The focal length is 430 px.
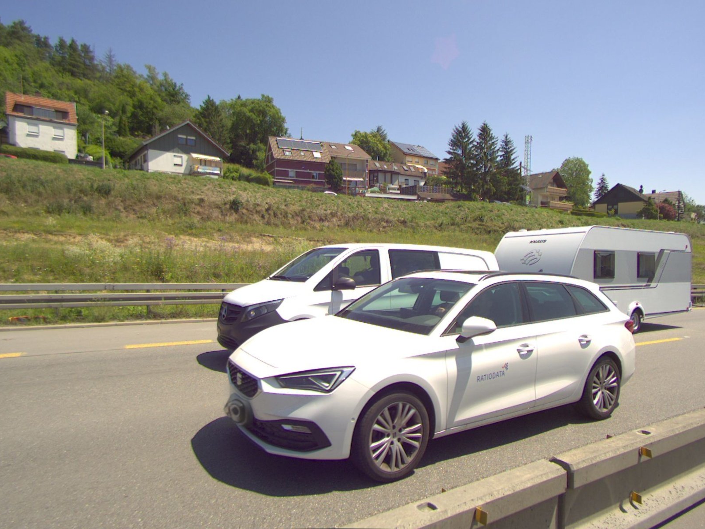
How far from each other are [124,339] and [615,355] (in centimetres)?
774

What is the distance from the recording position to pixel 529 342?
3844 millimetres

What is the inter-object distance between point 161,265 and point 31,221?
18.1m

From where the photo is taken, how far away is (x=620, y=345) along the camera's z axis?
15.3 feet

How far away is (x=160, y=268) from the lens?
1574 cm

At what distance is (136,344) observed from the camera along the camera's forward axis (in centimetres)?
756

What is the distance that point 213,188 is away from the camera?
137ft

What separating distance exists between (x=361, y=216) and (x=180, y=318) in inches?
1544

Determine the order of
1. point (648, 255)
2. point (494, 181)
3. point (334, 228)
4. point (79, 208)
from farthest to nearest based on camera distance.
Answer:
point (494, 181)
point (334, 228)
point (79, 208)
point (648, 255)

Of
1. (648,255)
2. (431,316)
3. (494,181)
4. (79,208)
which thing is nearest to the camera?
(431,316)

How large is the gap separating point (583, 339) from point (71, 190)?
37.5 m

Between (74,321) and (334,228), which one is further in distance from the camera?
(334,228)

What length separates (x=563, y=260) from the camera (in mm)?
10355

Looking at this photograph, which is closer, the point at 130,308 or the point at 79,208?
the point at 130,308

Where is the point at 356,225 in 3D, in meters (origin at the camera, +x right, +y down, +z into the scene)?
(0.43, -4.01, 47.16)

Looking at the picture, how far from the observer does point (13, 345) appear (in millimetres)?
7337

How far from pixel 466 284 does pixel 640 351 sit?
6.59 ft

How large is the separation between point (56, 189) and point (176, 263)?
2259cm

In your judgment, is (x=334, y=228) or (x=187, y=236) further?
(x=334, y=228)

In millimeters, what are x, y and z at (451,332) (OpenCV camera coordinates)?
(838, 553, 3683)

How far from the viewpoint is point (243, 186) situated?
1757 inches

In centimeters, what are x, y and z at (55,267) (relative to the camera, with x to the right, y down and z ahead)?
(-981, 8, 1413)

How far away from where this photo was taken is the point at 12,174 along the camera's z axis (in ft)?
102
